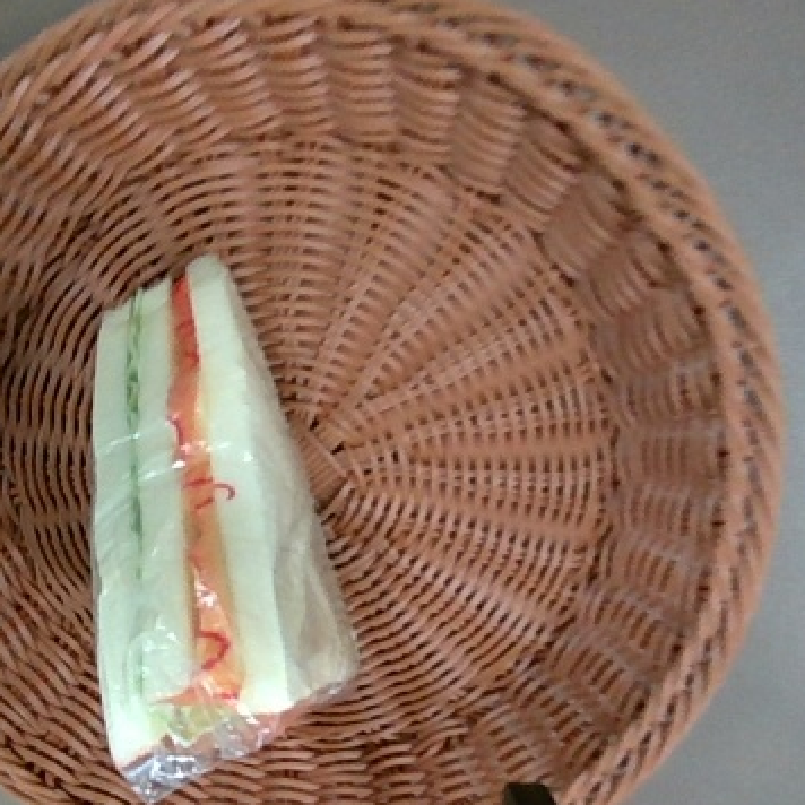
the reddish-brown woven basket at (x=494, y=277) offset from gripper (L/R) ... right 7.1 cm
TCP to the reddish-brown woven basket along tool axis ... 14.2 cm
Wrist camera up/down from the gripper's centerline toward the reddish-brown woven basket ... up
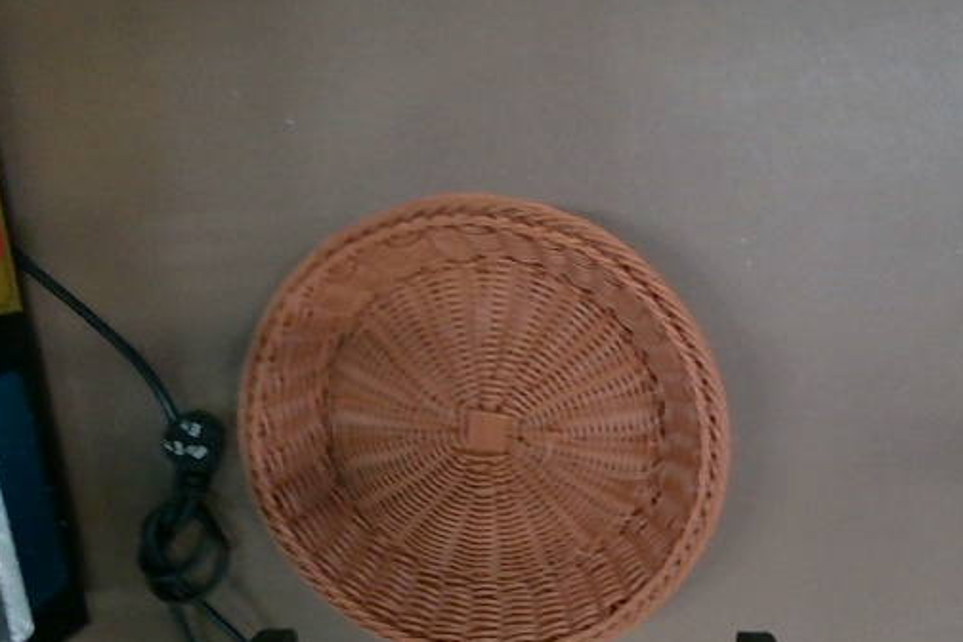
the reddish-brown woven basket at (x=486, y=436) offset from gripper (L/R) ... left 4.6 cm
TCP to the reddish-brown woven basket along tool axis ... 32.1 cm
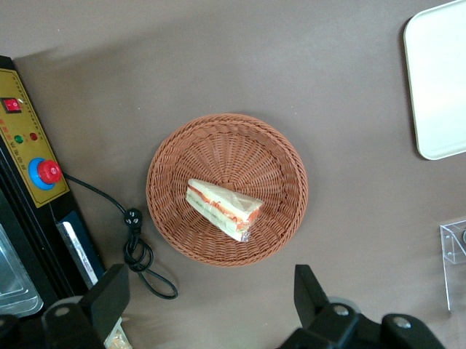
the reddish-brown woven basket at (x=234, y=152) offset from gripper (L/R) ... right 1.3 cm
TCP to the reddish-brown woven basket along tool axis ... 38.7 cm
